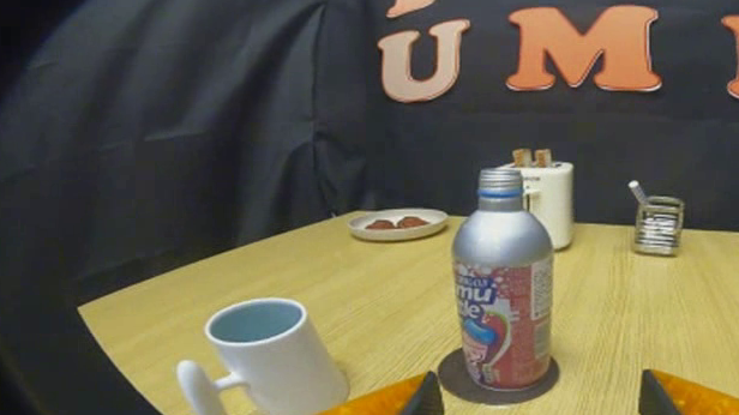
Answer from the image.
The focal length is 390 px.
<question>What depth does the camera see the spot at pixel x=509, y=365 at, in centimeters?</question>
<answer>Approximately 23.6 cm</answer>
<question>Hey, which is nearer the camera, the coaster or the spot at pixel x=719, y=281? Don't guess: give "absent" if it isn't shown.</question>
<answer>The coaster</answer>
